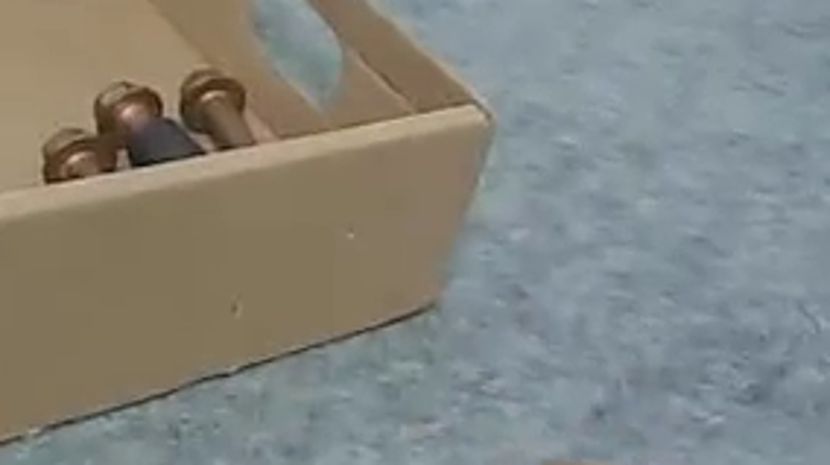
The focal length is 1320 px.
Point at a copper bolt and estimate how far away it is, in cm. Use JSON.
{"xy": [77, 150], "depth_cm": 36.0}
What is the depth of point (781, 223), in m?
0.48
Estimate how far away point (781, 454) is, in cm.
38.7
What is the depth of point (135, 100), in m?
0.38
